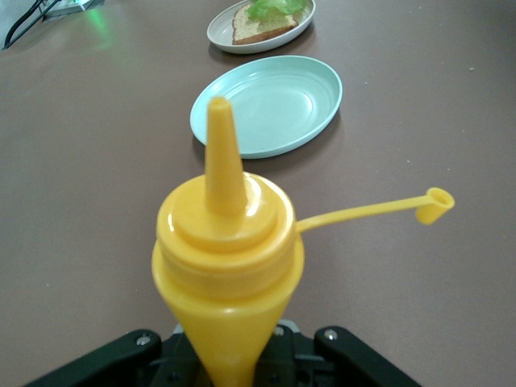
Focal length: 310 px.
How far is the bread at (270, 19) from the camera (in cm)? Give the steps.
Physical size ≈ 10.8 cm
Edges: (233, 26), (291, 16)
Apparent size = sqrt((291 - 233)^2 + (26 - 16)^2) = 59 px
Distance = focal length * physical size / apparent size = 310 * 10.8 / 59 = 56.7 cm
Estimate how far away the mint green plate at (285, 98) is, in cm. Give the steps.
Physical size ≈ 19.4 cm
Edges: (193, 132), (341, 82)
Apparent size = sqrt((341 - 193)^2 + (132 - 82)^2) = 156 px
Distance = focal length * physical size / apparent size = 310 * 19.4 / 156 = 38.6 cm
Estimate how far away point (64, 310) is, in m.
0.306
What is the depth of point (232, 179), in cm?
9.0
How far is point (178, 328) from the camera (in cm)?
13.9
